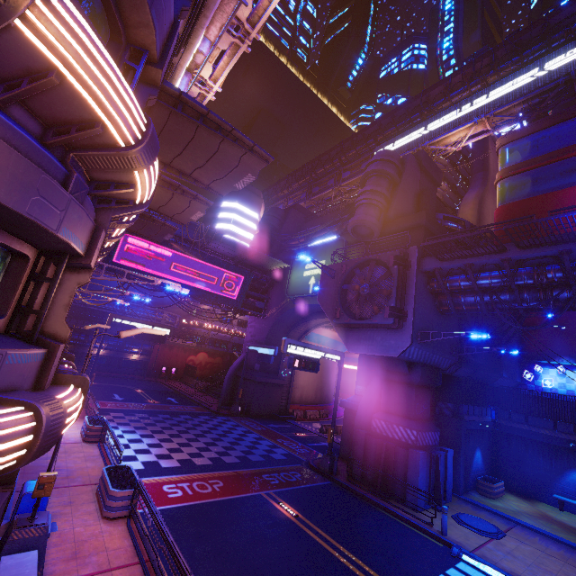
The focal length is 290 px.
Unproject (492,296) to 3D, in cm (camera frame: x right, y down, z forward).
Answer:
(1050, 44, 1477)

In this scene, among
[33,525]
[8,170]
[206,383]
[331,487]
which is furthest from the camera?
[206,383]

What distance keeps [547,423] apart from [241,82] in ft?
282

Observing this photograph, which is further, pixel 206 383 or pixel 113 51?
pixel 206 383

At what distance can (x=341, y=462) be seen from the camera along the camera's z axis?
65.5 feet

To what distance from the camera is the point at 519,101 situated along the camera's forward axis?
33.2 metres

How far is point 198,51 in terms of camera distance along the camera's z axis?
40.9 feet

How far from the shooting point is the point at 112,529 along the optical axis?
351 inches

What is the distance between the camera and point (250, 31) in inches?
655

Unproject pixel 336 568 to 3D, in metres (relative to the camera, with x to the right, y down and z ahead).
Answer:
(1.56, 9.07, 9.32)

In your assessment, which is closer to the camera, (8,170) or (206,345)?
(8,170)

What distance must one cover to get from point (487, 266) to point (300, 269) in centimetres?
1876

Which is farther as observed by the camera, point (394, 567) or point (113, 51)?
point (394, 567)

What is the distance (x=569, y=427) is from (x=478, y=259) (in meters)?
15.0

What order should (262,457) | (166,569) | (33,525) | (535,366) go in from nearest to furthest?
1. (33,525)
2. (166,569)
3. (262,457)
4. (535,366)

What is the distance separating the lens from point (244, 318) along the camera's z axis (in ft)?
191

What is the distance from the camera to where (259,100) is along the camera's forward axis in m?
76.6

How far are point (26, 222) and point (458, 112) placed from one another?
49.4 meters

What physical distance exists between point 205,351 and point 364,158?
147ft

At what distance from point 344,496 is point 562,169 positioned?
37.3m

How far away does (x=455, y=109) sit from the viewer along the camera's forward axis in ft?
129

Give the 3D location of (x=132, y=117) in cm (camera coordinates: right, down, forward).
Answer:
(-239, -262, 443)

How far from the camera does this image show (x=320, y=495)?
14.5 meters
